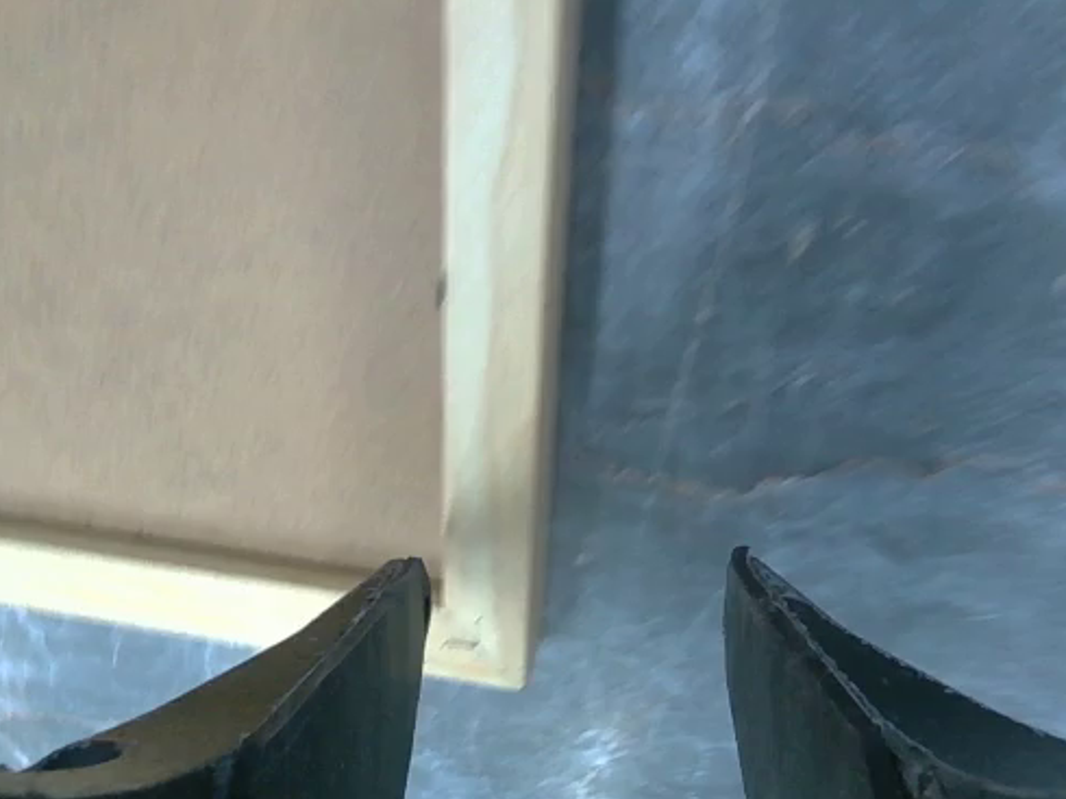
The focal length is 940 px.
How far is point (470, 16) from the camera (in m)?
0.13
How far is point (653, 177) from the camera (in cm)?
14.4
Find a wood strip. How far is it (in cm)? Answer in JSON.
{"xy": [494, 1], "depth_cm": 12.7}
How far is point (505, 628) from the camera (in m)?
0.17
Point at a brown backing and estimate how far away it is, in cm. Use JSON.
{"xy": [53, 164], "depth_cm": 15.5}
